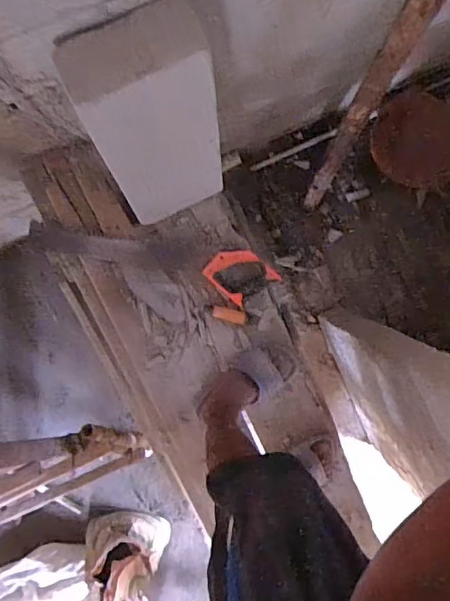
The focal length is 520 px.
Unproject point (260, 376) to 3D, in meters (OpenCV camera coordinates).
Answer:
(0.086, 0.184, 1.250)

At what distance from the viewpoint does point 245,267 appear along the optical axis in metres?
1.224

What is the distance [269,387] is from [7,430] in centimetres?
167.6

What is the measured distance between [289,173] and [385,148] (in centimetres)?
43.7

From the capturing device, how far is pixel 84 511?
2507 millimetres

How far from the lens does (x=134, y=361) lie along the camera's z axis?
4.136ft

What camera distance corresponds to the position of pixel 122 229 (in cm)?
120.7

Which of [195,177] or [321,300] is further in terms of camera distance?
[321,300]

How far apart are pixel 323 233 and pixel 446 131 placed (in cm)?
68.2

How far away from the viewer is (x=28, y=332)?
8.046 ft

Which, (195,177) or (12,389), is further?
(12,389)

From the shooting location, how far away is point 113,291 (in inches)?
48.36

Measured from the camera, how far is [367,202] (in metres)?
2.472

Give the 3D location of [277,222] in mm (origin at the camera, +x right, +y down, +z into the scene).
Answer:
(251, -372, 2482)

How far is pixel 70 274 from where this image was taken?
122.8 centimetres

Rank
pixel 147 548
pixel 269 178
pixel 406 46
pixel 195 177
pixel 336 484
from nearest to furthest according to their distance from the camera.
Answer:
pixel 406 46 < pixel 195 177 < pixel 336 484 < pixel 147 548 < pixel 269 178

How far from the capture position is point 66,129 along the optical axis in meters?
1.067

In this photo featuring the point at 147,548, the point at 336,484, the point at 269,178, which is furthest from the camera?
the point at 269,178

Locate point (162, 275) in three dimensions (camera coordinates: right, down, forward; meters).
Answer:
(-0.147, -0.059, 1.218)

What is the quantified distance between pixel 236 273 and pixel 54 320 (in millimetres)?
1479

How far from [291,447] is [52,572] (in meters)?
1.814

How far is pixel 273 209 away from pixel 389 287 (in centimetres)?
68.8

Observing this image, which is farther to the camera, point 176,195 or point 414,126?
point 414,126
